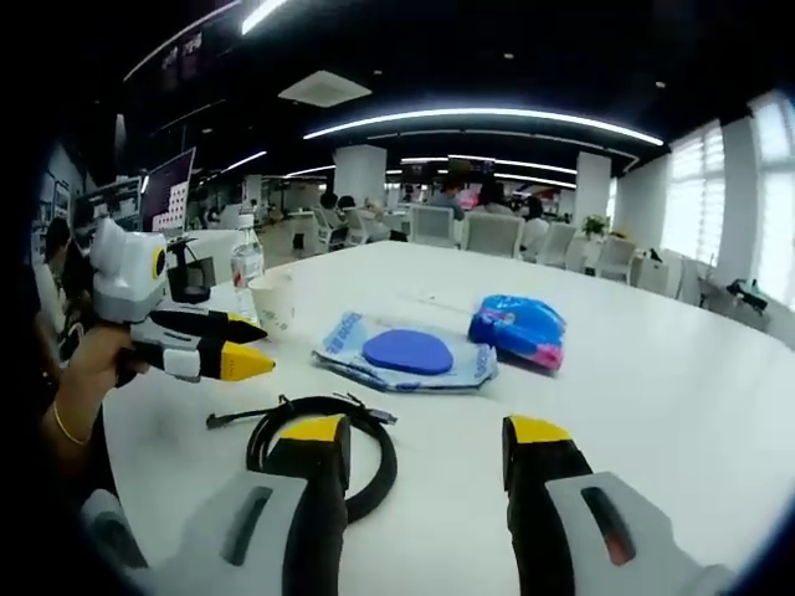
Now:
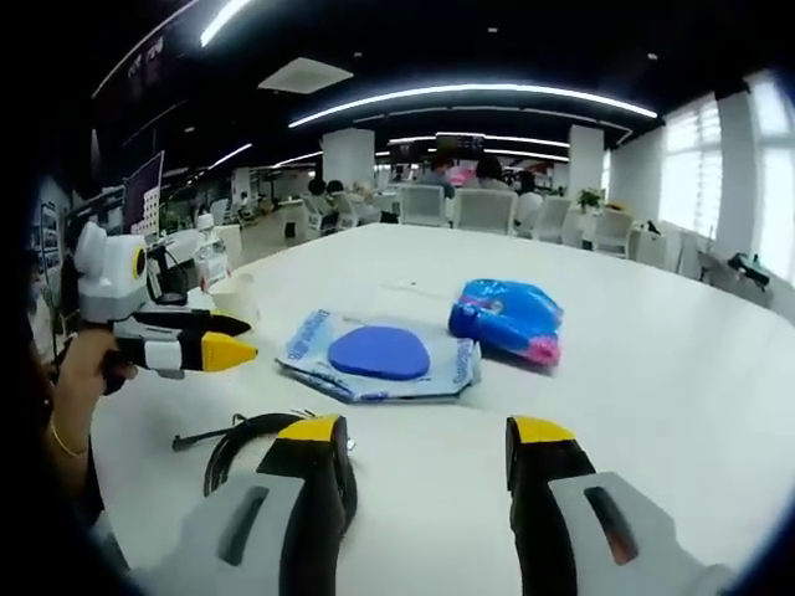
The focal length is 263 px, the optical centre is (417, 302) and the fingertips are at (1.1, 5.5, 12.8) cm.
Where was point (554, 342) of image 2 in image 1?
[558, 348]
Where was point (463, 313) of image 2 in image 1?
[482, 322]
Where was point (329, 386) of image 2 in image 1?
[366, 377]
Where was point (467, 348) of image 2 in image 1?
[485, 350]
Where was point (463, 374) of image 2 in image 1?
[483, 370]
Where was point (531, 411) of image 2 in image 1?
[532, 410]
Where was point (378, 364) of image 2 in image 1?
[408, 360]
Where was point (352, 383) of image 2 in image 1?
[385, 375]
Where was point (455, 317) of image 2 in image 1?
[475, 325]
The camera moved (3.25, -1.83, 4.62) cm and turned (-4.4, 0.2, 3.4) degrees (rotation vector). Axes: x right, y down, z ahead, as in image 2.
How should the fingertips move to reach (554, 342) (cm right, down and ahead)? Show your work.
Match in image 1: (558, 348)
Lens distortion: large, but it has little effect on this depth
Without the rotation = (558, 348) rotated by (4.4, -0.2, -3.4) degrees = (557, 319)
Parallax in y = 319 - 342 = -23 px
Pixels from centre = 319 - 302 = 17 px
Depth = (focal length × move down - pixels from centre × move ahead) / parallax = (263 × (-1.83) - 17 × 4.62) / (-23) = (-481.29 - 78.54) / (-23) = -559.83 / (-23) = 24.3 cm
Right of the camera ≈ 14.1 cm
Down from the camera ≈ 4.1 cm
Offset = (right, down, depth) - fingertips = (14.1, 4.1, 24.3) - (1.1, 5.5, 12.8) = (13.0, -1.4, 11.5) cm
Between the fingers? no
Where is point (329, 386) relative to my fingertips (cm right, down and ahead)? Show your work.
Match in image 1: (366, 377)
Lens distortion: too large to triangulate
Estimated depth ≈ 23.6 cm
Right of the camera ≈ -8.5 cm
Down from the camera ≈ 8.2 cm
Offset = (right, down, depth) - fingertips = (-8.5, 8.2, 23.6) - (1.1, 5.5, 12.8) = (-9.6, 2.7, 10.8) cm
Between the fingers? no
